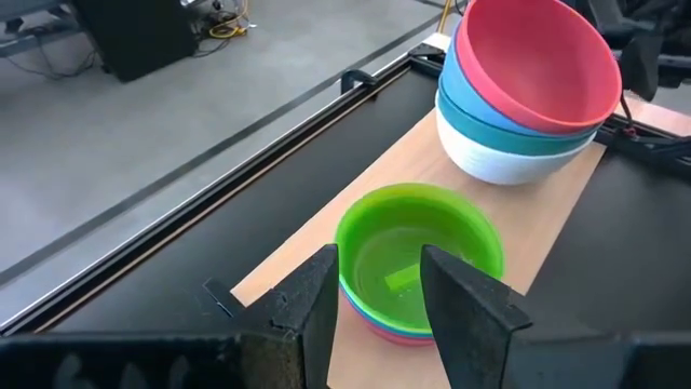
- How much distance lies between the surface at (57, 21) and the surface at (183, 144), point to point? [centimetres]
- Around 142 centimeters, point to point.
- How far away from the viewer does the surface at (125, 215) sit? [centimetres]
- The depth is 169 centimeters.
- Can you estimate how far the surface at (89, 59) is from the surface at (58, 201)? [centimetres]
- roughly 144 centimeters
